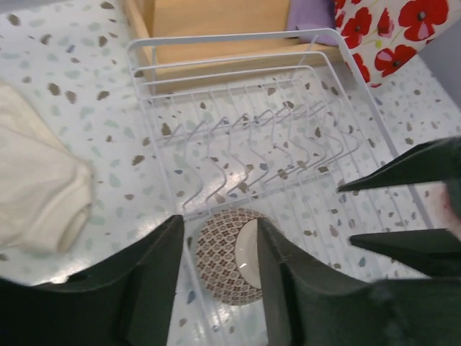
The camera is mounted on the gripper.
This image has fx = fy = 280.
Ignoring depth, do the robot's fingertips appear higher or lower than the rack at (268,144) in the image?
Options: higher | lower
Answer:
lower
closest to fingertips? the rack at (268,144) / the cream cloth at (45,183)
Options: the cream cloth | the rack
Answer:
the cream cloth
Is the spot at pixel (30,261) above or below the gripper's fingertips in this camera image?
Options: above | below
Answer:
below
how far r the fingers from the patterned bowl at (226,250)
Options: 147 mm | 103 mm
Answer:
147 mm
